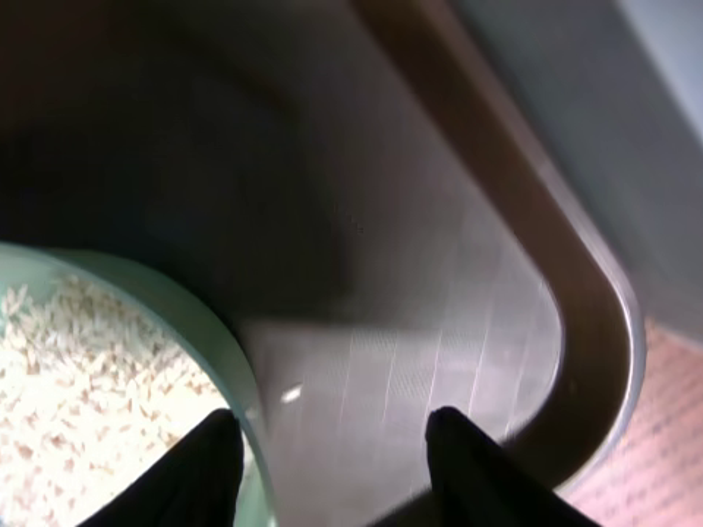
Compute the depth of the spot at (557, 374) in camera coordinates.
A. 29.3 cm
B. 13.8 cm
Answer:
B. 13.8 cm
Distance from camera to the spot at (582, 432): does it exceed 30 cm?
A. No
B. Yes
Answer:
A. No
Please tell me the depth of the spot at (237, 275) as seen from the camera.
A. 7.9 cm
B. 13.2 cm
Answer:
B. 13.2 cm
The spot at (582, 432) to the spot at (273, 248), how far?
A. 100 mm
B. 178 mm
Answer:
A. 100 mm
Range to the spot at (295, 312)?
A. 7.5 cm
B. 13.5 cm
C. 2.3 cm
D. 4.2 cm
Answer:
B. 13.5 cm
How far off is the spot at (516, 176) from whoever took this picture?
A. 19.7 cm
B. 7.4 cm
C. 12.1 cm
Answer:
C. 12.1 cm
